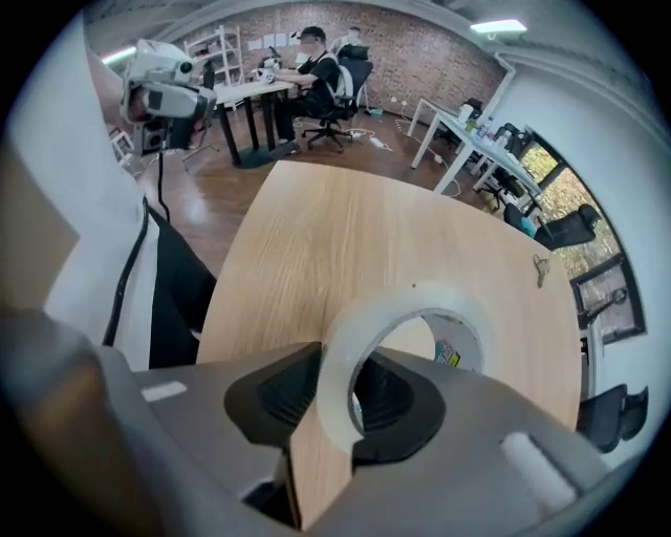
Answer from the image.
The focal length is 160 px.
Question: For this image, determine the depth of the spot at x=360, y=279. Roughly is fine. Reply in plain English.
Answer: The spot at x=360, y=279 is at a depth of 19 cm.

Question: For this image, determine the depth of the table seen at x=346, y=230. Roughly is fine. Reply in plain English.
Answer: The table seen at x=346, y=230 is at a depth of 22 cm.

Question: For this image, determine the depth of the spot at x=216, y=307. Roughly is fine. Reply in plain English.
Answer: The spot at x=216, y=307 is at a depth of 15 cm.

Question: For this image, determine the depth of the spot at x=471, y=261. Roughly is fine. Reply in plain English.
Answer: The spot at x=471, y=261 is at a depth of 23 cm.

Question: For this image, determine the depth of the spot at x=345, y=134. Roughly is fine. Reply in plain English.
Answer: The spot at x=345, y=134 is at a depth of 161 cm.

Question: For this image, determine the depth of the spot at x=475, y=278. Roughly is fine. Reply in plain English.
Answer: The spot at x=475, y=278 is at a depth of 22 cm.

